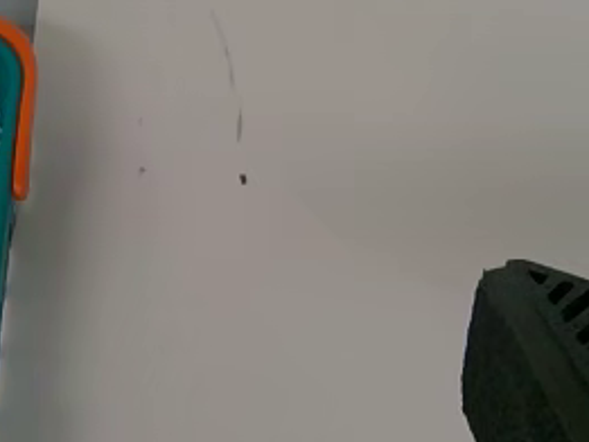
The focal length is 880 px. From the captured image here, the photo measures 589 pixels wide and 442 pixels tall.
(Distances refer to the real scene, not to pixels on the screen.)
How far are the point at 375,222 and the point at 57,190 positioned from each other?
0.18 metres

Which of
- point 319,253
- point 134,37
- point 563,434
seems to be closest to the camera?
point 563,434

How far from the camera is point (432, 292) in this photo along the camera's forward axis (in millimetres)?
481

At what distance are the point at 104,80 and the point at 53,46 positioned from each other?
0.04 metres

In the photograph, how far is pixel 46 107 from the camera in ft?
1.68

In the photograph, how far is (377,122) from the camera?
52.6 cm

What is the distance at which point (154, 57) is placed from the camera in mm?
534

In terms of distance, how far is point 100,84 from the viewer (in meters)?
0.52

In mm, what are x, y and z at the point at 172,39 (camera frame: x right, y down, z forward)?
(-76, -113, 541)

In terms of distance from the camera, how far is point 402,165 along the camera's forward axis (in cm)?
51.4

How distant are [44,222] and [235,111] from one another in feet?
0.43

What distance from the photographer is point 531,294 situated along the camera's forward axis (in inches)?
4.25

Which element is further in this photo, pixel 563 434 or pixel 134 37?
pixel 134 37

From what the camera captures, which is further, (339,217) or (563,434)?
(339,217)

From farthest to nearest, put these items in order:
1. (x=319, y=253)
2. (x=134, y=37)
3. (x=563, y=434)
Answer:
(x=134, y=37)
(x=319, y=253)
(x=563, y=434)

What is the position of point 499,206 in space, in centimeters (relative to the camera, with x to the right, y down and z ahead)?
(11.4, -0.8, 50.8)

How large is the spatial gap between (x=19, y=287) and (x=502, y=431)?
1.294ft

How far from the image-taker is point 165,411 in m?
0.44

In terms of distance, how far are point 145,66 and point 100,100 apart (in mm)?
36

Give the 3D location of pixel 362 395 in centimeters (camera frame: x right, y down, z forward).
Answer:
(3.3, 8.8, 45.2)

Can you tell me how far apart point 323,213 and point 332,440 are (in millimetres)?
126

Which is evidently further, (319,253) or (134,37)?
(134,37)

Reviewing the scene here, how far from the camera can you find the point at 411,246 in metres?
0.49
